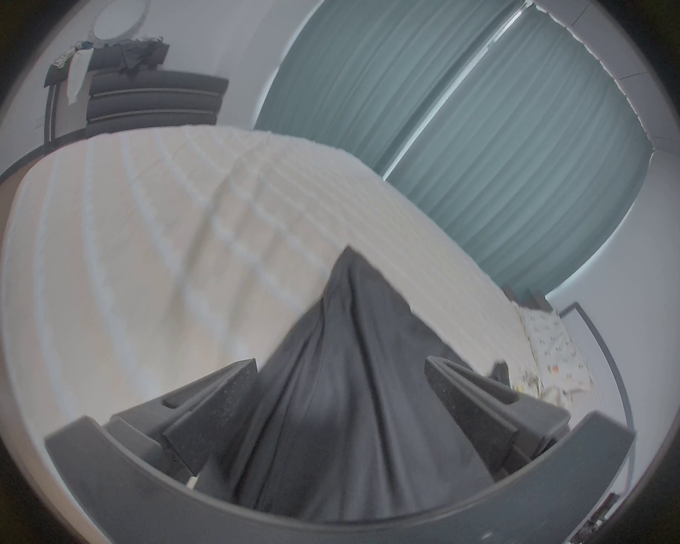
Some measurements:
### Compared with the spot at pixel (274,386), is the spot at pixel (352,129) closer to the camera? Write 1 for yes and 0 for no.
0

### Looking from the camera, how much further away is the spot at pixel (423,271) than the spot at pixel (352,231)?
~7.1 cm

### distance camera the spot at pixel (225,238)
~19.7 cm

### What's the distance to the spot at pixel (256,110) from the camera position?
~150.0 cm

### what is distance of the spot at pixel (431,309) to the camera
~33.9 cm

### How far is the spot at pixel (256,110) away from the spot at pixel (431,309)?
~243.1 cm

